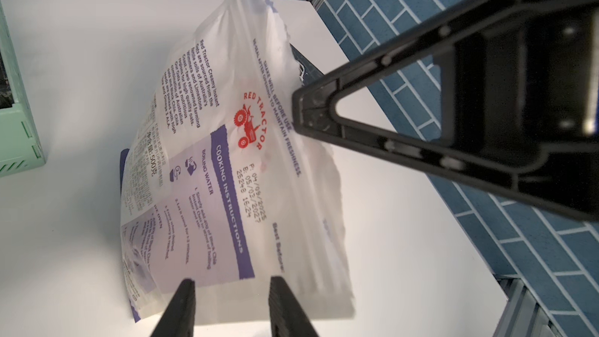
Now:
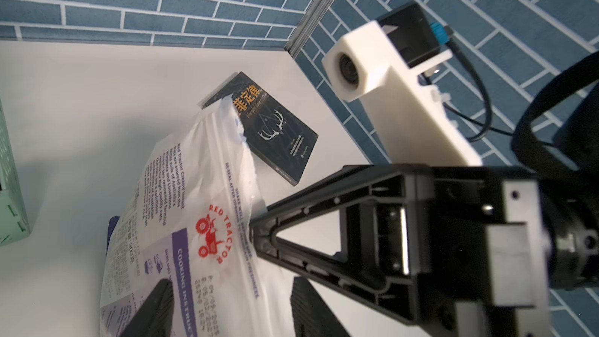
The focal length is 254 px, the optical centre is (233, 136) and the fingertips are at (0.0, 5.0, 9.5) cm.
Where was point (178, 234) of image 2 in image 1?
[217, 132]
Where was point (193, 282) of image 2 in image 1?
[235, 173]
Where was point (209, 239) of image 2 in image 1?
[247, 128]
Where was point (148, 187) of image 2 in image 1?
[169, 94]
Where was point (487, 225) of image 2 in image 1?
out of view
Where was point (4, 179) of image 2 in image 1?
[17, 98]
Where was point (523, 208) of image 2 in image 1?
out of view
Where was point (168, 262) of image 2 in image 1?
[204, 160]
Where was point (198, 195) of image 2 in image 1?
[232, 88]
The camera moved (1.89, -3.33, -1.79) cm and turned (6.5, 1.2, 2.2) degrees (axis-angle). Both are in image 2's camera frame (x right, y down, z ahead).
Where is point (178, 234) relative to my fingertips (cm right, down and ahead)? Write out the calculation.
Match in image 1: (217, 132)
Lens distortion: small, but non-square pixels can throw off triangulation
Depth by eye ≈ 13.6 cm
Right of the camera ≈ -2.9 cm
Down from the camera ≈ 4.8 cm
Offset = (right, down, depth) - fingertips = (-2.9, 4.8, 13.6) - (0.0, 5.0, 9.5) = (-2.9, -0.2, 4.1) cm
Between the fingers? no
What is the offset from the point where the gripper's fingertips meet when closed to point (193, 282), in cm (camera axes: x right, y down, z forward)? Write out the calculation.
Match in image 1: (235, 173)
Lens distortion: small, but non-square pixels can throw off triangulation
Depth by eye ≈ 12.6 cm
Right of the camera ≈ -1.9 cm
Down from the camera ≈ 6.7 cm
Offset = (right, down, depth) - fingertips = (-1.9, 6.7, 12.6) - (0.0, 5.0, 9.5) = (-1.9, 1.7, 3.1) cm
Between the fingers? no
